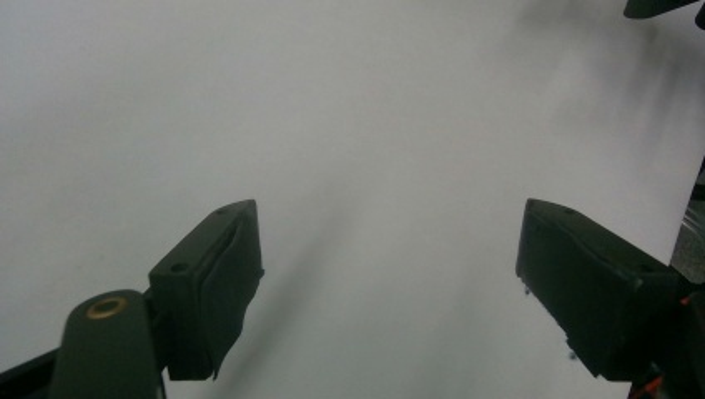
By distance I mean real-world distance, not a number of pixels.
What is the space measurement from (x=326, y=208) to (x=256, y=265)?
0.080 metres

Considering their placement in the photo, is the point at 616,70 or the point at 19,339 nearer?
the point at 19,339

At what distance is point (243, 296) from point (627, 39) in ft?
1.198

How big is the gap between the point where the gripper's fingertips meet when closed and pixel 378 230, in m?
0.061

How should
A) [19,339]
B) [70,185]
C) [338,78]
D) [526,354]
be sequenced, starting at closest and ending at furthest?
[19,339] → [70,185] → [526,354] → [338,78]

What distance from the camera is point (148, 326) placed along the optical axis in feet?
0.192

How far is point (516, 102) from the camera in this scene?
0.765ft

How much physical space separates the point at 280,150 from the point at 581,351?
0.143 m

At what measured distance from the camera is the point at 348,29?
0.722ft

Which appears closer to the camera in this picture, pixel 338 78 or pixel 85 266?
pixel 85 266

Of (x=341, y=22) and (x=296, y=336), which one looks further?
(x=341, y=22)

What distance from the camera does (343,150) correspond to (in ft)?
0.610

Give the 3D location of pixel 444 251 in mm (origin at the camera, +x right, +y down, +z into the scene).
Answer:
(45, 26, 178)

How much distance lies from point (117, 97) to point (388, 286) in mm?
153

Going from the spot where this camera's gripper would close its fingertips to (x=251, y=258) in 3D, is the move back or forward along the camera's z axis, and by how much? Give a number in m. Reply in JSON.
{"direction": "back", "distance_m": 0.022}

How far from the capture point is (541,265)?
89mm

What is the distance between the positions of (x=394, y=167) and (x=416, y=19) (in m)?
0.116

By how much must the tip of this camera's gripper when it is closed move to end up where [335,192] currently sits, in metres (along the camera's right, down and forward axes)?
(-0.018, -0.011, 0.062)

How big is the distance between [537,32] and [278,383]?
0.289 metres

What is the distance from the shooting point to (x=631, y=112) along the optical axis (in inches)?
10.22

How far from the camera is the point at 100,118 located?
16.0 cm

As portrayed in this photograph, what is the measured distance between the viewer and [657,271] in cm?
6.5

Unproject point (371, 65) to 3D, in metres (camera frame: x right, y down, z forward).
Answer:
(0.011, -0.079, 0.213)

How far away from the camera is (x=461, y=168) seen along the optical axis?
201mm

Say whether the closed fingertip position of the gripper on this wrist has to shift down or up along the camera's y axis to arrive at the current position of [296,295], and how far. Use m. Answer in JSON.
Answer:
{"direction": "down", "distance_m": 0.033}

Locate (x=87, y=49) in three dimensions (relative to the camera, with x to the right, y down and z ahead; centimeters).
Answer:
(-12.7, -7.2, 17.1)

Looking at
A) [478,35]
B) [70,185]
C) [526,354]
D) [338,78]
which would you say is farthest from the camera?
[478,35]
